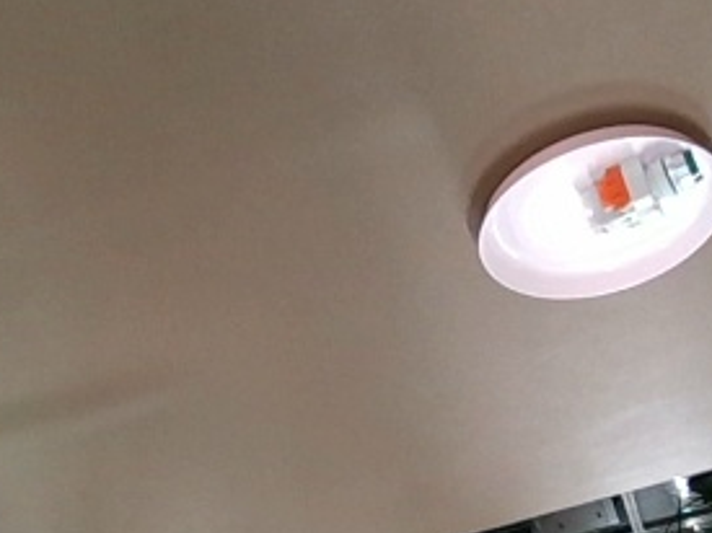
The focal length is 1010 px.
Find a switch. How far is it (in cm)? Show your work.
Position in the image: (645, 187)
Opposite edges: (588, 206), (702, 172)
Size in pixels = √((702 − 588)² + (206 − 172)²) = 119 px
Real size ≈ 8.0 cm
Depth = focal length × real size ÷ size in pixels = 1010 × 8.0 ÷ 119 = 67.9 cm
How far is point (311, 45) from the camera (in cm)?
53.7
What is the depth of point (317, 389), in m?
0.868
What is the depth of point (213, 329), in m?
0.756
